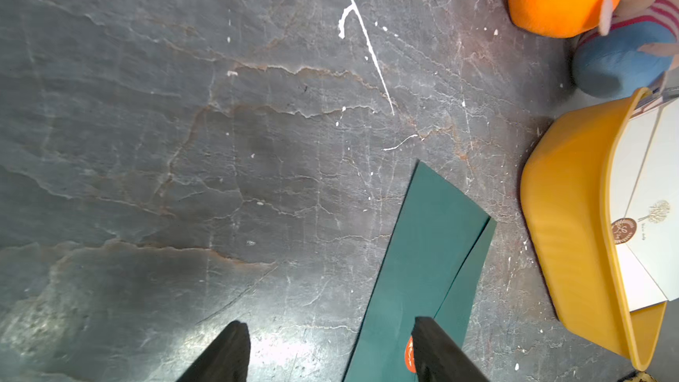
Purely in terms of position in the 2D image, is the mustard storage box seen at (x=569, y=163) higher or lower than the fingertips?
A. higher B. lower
A.
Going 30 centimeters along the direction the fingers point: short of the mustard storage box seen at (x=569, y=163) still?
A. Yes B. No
B.
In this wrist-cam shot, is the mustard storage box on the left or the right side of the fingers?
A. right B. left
A.
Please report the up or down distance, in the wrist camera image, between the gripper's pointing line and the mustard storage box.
up: 1.0 centimeters
